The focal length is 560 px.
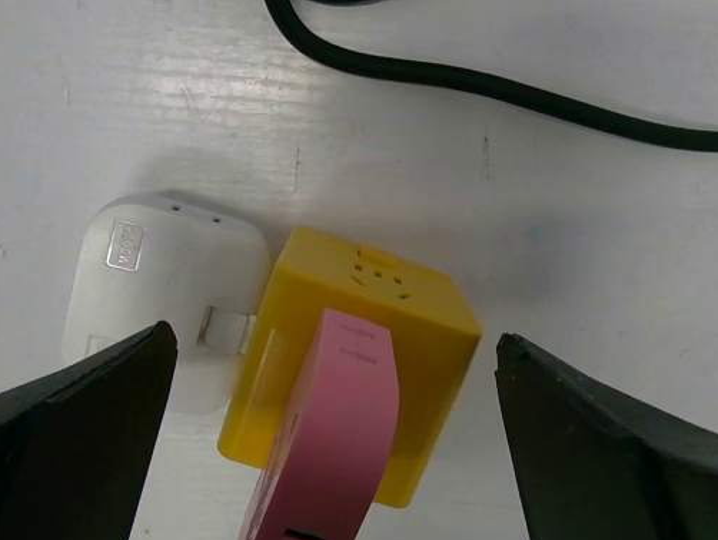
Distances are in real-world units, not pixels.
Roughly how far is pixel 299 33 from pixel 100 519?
5.48 inches

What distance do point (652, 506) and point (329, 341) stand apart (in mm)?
63

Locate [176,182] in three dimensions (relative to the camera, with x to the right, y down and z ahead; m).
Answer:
(-0.063, -0.030, 0.194)

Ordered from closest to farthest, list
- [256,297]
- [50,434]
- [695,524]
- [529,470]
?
1. [695,524]
2. [50,434]
3. [529,470]
4. [256,297]

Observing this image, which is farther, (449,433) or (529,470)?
(449,433)

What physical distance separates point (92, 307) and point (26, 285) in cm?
5.4

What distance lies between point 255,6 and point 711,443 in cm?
17.1

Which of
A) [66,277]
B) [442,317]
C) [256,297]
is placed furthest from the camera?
[66,277]

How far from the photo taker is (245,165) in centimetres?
19.3

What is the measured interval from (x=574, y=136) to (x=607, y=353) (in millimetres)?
83

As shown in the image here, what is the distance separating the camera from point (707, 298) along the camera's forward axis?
20.8 cm

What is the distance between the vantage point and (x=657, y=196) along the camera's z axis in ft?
0.65

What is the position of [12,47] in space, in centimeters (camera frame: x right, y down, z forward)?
(-11.4, -7.3, 18.2)

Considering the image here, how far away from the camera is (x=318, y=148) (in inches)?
7.54

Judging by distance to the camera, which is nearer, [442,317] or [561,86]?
[442,317]

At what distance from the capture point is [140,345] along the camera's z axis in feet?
0.42

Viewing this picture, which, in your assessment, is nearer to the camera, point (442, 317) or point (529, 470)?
point (529, 470)

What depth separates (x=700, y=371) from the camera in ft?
0.71

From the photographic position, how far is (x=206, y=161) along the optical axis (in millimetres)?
192

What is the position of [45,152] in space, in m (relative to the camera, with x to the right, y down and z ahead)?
(-0.108, -0.040, 0.191)

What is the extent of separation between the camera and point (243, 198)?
196mm

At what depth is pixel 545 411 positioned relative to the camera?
0.11 m

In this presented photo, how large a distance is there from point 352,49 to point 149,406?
0.411ft
